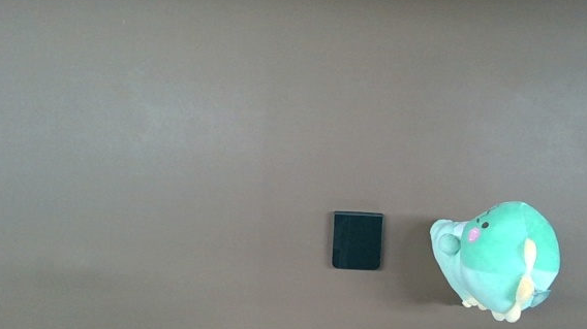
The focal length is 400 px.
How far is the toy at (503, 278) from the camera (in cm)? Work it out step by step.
Actual size ≈ 12.3 cm
Edges: (486, 212), (515, 321)
Size in pixels = sqrt((515 - 486)^2 + (321 - 212)^2) = 113 px
Distance from the camera = focal length * actual size / size in pixels = 400 * 12.3 / 113 = 43.5 cm
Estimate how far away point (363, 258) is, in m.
0.599
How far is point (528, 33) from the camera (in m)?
0.562
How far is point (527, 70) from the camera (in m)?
0.567
